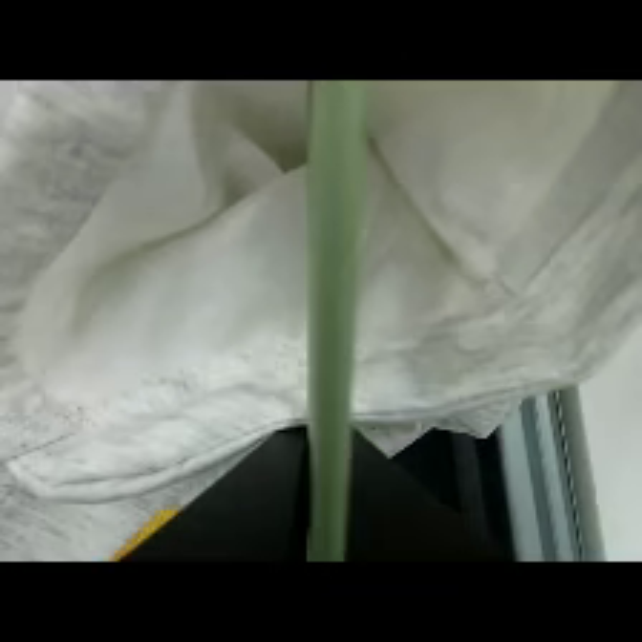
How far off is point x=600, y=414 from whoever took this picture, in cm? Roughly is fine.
35
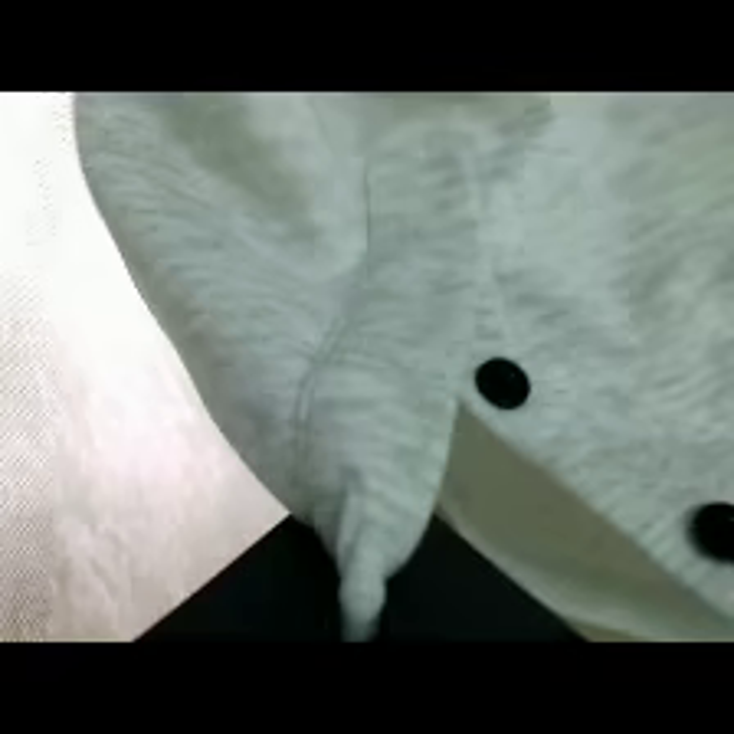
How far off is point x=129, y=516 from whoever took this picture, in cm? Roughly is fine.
28
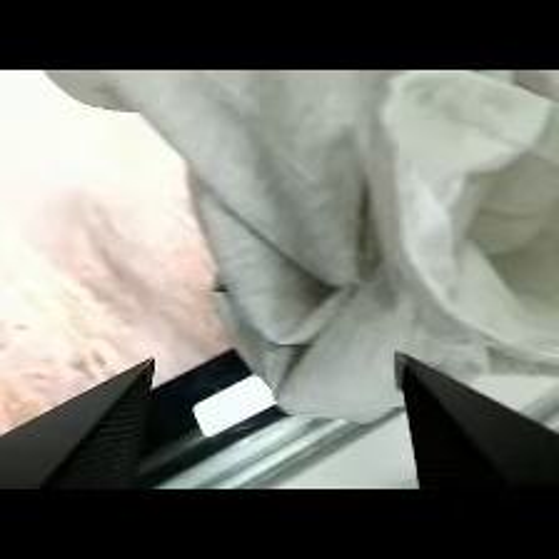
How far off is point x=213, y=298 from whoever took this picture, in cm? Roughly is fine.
39
